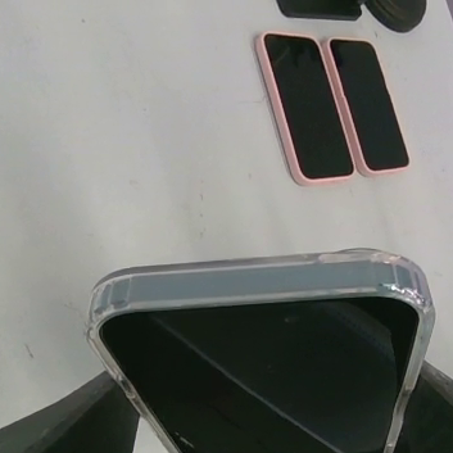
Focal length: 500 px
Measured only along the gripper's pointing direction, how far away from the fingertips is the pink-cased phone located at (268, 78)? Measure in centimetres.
Something like 37.4 centimetres.
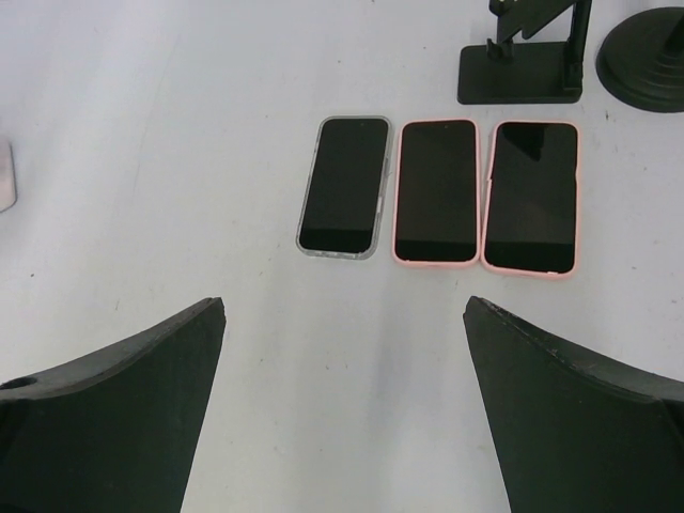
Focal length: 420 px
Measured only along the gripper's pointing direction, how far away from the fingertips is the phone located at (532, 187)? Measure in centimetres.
Something like 19.4 centimetres.
